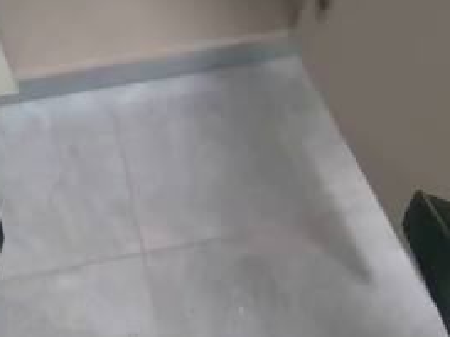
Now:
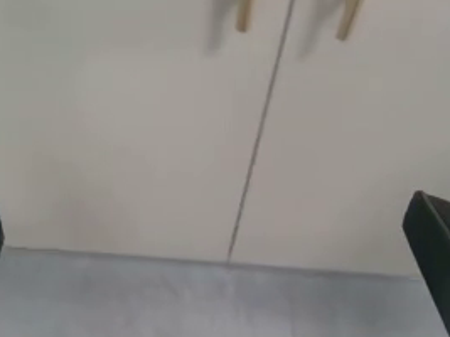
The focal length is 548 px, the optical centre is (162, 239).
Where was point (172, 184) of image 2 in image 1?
out of view
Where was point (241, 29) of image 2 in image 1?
out of view
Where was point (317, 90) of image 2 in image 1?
out of view
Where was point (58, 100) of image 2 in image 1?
out of view
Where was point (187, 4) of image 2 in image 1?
out of view
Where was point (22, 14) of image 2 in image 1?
out of view
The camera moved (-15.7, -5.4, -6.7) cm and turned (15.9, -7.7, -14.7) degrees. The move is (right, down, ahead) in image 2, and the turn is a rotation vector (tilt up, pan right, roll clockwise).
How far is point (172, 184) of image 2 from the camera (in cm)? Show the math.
In image 1: out of view, so can't triangulate
Depth ≈ 65.7 cm
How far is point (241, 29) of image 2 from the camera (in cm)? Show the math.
In image 1: out of view, so can't triangulate
Depth ≈ 43.7 cm
